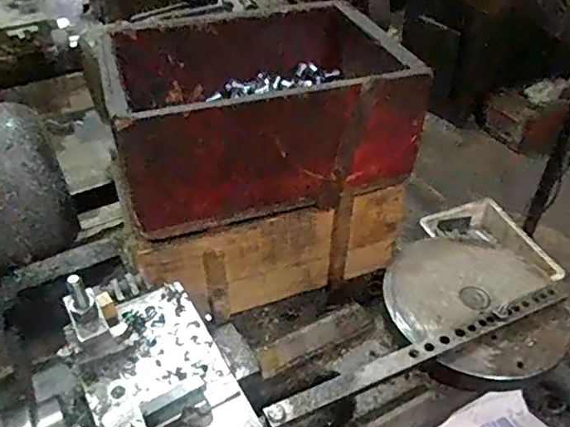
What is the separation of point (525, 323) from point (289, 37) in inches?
19.08

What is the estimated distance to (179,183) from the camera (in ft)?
1.883

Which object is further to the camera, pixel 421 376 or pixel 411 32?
pixel 411 32

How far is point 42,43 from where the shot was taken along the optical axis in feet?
3.526

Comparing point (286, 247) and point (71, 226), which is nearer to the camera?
point (71, 226)

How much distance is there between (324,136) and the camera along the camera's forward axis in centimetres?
61.5

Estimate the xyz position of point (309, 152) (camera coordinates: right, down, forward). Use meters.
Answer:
(0.028, -0.070, 0.616)

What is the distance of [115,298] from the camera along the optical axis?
542 mm

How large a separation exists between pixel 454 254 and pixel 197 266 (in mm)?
303

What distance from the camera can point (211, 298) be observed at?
69.6 cm

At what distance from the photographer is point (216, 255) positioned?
2.159ft

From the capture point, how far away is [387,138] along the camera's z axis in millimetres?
650

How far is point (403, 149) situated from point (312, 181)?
121 mm

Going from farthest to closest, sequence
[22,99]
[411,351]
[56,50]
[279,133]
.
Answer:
[22,99]
[56,50]
[279,133]
[411,351]

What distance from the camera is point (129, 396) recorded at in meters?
0.439

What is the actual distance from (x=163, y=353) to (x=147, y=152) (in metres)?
0.199

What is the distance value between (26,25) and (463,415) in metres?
1.008

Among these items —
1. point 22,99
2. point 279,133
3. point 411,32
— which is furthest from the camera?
point 411,32

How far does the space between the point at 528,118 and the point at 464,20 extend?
1.671 ft

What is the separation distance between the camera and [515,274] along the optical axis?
60.9 cm

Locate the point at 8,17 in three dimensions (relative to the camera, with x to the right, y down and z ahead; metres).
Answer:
(-0.554, -0.393, 1.073)

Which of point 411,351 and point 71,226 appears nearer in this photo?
point 411,351

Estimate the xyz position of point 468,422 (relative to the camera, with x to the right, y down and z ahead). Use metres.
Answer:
(0.199, 0.227, 0.595)
